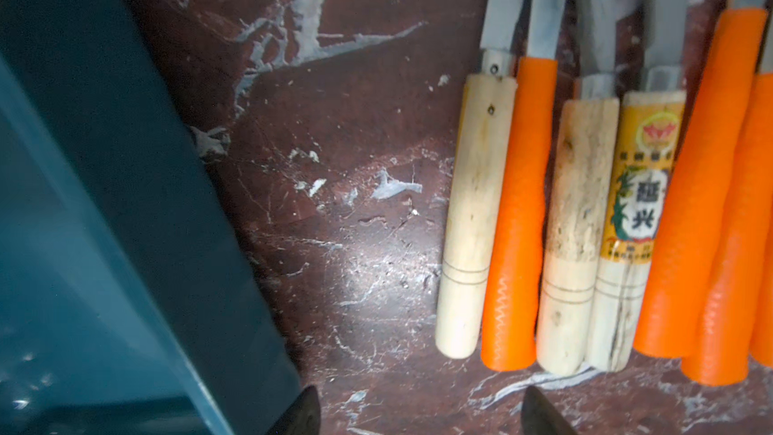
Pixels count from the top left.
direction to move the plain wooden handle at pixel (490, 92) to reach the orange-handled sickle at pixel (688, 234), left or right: right
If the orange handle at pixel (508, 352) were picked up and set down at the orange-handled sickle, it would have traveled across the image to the right.
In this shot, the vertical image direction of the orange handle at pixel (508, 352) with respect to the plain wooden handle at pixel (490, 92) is down.
